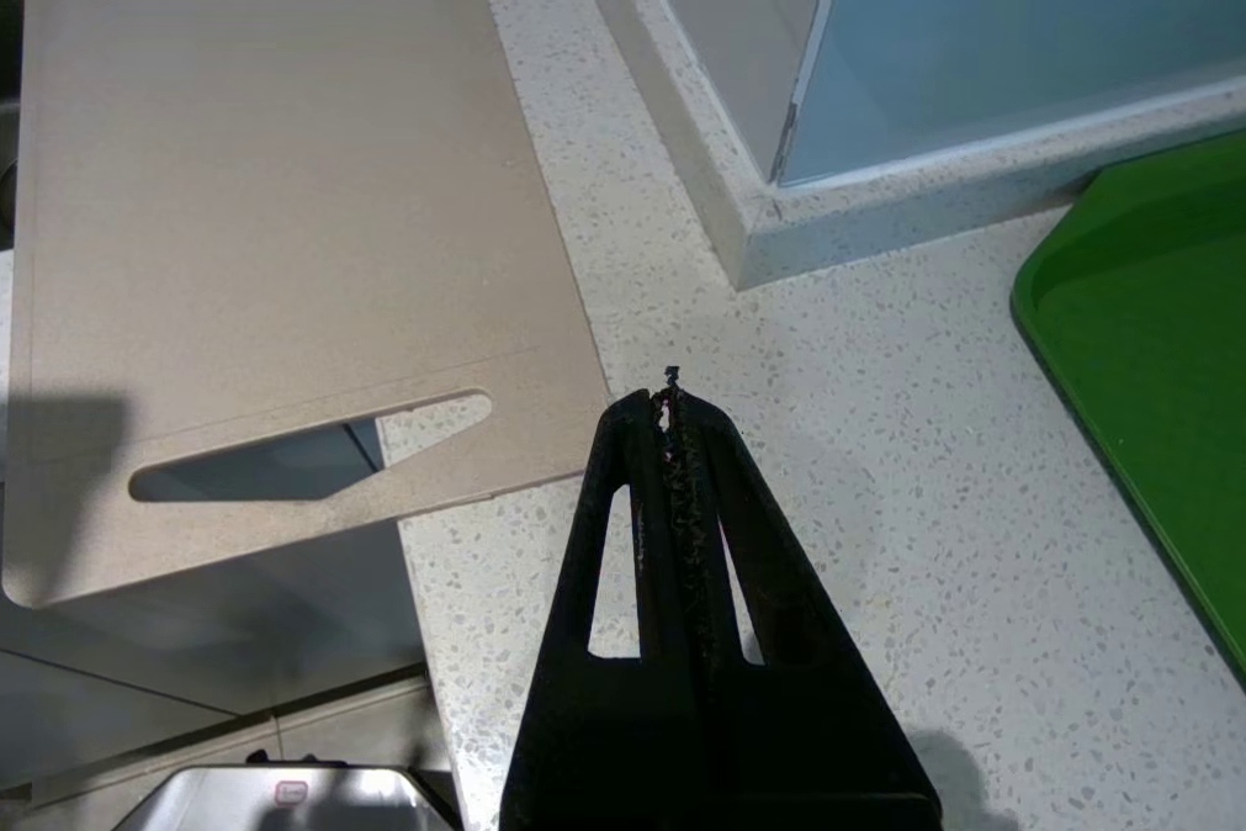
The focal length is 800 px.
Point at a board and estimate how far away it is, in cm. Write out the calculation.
Position in the image: (289, 248)
Edges: (12, 304), (582, 304)
Size in pixels = 582 − 12 = 570 px
Real size ≈ 25.0 cm
Depth = focal length × real size ÷ size in pixels = 800 × 25.0 ÷ 570 = 35.1 cm
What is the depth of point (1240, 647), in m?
0.279
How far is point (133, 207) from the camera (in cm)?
37.2
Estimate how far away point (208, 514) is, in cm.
30.7
